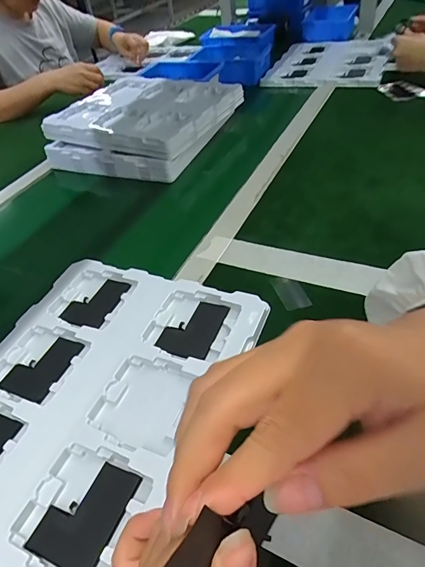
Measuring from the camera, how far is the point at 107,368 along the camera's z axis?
0.41 meters

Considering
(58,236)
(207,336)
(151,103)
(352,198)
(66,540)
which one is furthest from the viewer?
(58,236)

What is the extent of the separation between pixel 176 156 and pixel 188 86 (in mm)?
238

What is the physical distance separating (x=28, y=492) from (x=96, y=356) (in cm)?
13.8

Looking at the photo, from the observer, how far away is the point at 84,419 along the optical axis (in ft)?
1.21

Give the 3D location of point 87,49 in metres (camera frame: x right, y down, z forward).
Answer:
(-0.394, -0.742, 1.237)

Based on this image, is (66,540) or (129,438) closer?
(66,540)

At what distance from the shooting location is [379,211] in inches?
21.82

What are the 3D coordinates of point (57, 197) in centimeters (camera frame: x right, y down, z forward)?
(-40.4, -22.4, 101.7)

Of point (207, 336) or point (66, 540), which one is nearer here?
point (66, 540)

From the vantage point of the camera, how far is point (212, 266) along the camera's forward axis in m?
0.52

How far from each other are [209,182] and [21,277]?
0.62m

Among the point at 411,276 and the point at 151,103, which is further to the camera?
the point at 151,103

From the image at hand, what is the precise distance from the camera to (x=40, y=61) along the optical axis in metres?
1.12

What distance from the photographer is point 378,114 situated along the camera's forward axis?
32.22 inches

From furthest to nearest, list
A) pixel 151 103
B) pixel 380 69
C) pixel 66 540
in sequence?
pixel 380 69
pixel 151 103
pixel 66 540

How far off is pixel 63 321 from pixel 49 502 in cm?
20.4

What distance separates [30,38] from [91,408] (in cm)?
114.5

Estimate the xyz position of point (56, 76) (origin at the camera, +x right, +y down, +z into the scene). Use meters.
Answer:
(-0.385, -0.510, 0.963)

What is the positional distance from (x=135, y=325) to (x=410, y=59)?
79.0cm

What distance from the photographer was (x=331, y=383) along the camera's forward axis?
129mm

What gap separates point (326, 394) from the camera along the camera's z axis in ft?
0.42

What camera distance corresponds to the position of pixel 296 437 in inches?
4.99
